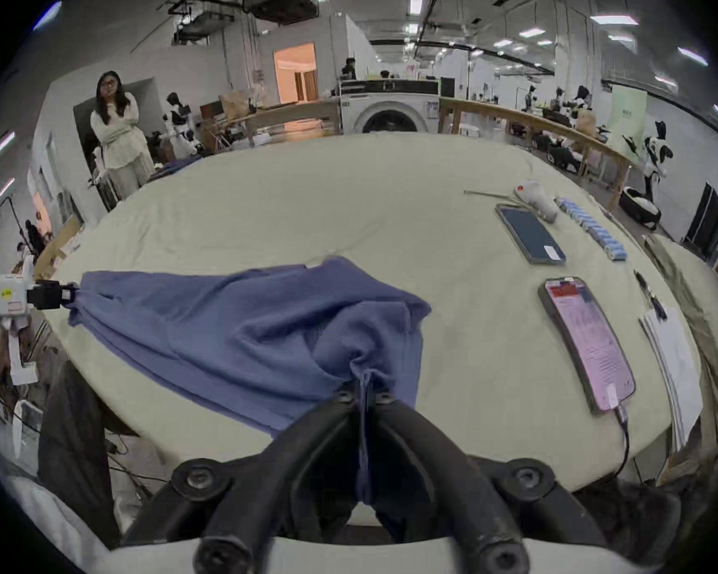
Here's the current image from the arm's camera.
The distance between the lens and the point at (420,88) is 38.2in.
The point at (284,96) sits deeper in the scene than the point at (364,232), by 177.3in.
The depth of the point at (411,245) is 11.0in.
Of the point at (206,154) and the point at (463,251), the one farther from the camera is the point at (206,154).
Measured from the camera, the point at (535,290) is 8.5in away.
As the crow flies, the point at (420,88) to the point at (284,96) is 241.3in.
